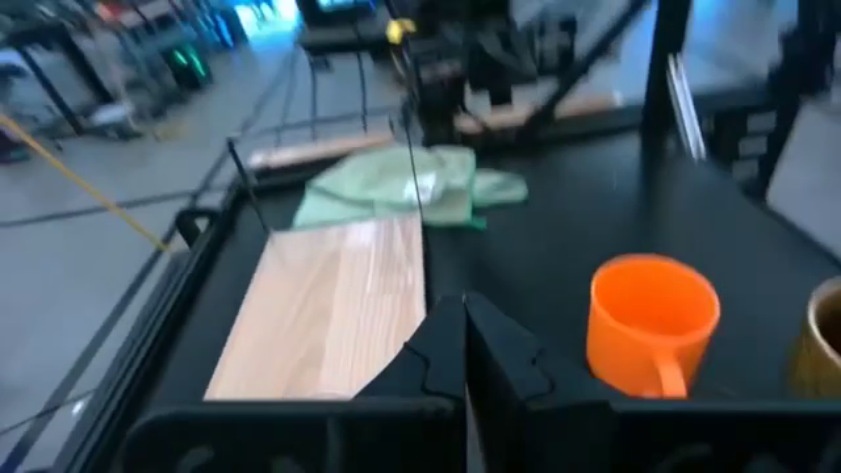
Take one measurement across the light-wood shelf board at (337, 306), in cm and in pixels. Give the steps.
Actual size: about 19.8 cm
Edges: (242, 306), (425, 306)
Apparent size = 425 - 242 = 183 px
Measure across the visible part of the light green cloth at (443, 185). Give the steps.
Actual size: about 34.3 cm
Edges: (306, 185), (524, 185)
Apparent size = 524 - 306 = 218 px
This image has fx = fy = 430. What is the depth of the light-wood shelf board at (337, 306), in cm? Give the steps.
Depth = focal length * actual size / apparent size = 430 * 19.8 / 183 = 46.5 cm
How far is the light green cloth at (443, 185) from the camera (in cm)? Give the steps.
Depth = focal length * actual size / apparent size = 430 * 34.3 / 218 = 67.7 cm
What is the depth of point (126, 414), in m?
0.417
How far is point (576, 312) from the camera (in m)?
0.425
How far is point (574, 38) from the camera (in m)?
0.470
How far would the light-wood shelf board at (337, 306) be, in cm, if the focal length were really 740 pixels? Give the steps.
Depth = focal length * actual size / apparent size = 740 * 19.8 / 183 = 80.1 cm
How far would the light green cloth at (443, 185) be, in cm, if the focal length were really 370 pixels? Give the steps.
Depth = focal length * actual size / apparent size = 370 * 34.3 / 218 = 58.2 cm
